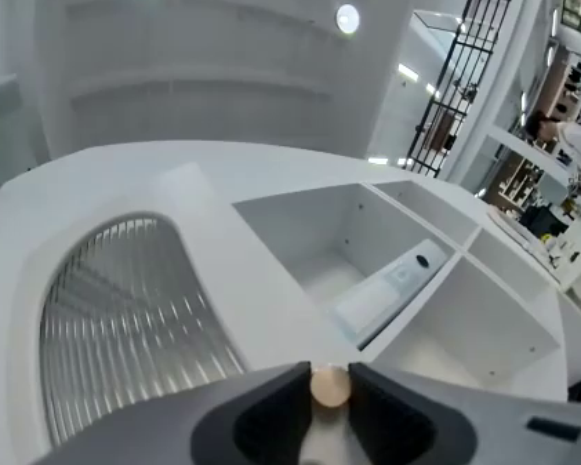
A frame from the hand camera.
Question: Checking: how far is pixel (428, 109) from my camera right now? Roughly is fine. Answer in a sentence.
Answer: It's about 136 inches away.

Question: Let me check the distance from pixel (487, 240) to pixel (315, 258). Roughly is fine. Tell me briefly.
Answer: Around 22 inches, point to point.

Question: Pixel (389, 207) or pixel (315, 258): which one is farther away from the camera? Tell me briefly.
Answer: Looks like pixel (315, 258).

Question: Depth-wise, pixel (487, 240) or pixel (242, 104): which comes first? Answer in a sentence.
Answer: It's pixel (487, 240).

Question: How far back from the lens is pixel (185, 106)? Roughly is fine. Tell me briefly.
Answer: Roughly 134 inches.

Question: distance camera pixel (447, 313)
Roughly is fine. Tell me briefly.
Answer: Approximately 15 inches.

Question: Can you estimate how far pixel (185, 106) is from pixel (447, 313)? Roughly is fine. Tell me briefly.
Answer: ~177 inches

